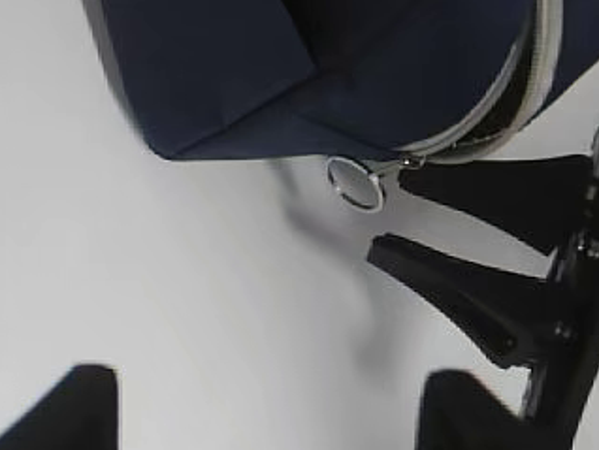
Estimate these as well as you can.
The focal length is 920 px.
depth reading for the point at (415, 12): 268 mm
range to the point at (501, 76): 296 mm
lens-to-point at (225, 117) distance: 344 mm
the point at (566, 270) depth value: 322 mm
